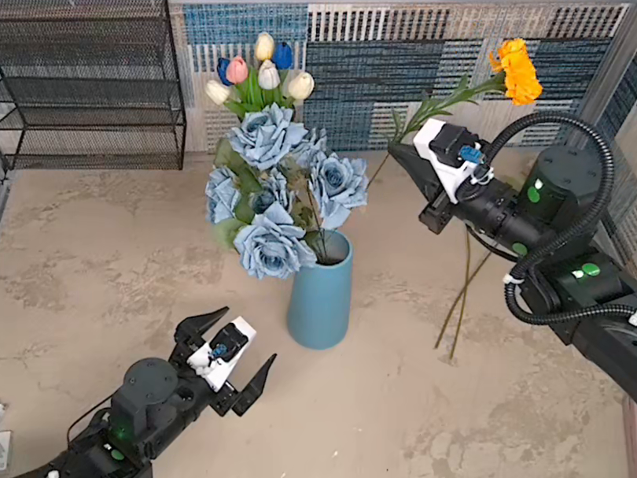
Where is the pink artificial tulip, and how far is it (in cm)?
(237, 72), 93.2 cm
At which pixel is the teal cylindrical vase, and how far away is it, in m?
(320, 294), 0.837 m
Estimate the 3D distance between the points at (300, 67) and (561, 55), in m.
0.490
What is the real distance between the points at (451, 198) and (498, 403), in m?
0.443
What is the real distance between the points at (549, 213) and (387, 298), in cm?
49.6
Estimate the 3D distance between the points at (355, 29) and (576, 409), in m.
0.719
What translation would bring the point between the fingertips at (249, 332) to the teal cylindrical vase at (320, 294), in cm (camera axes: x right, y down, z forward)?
9.9, -4.8, 2.6
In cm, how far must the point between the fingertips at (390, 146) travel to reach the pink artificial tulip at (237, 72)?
33.3
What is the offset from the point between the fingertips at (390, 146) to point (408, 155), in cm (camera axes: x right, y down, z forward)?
1.4, 1.3, -3.0
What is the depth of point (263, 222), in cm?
66.3
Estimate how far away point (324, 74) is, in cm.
114.5
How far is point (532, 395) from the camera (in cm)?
91.3
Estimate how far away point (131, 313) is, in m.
1.007
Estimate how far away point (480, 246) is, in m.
0.695
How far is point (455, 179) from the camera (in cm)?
63.1
